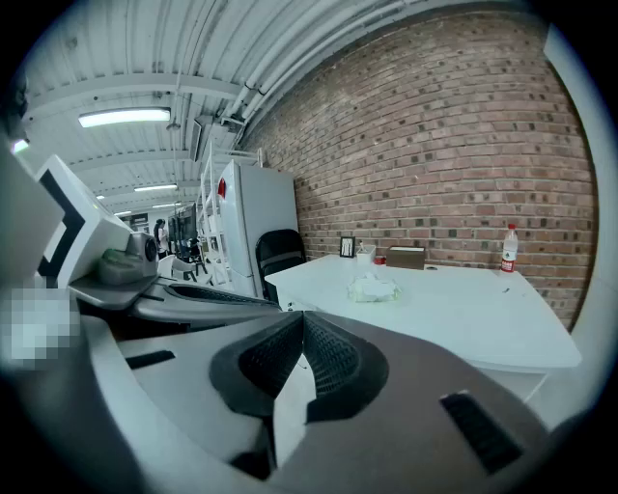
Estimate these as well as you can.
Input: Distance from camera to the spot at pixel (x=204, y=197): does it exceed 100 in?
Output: nope
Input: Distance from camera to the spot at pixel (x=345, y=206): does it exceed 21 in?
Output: yep
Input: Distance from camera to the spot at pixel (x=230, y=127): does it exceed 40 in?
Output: yep
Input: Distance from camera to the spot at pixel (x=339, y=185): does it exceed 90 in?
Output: nope
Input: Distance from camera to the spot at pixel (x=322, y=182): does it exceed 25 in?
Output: yep
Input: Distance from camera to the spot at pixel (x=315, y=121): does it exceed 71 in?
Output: nope
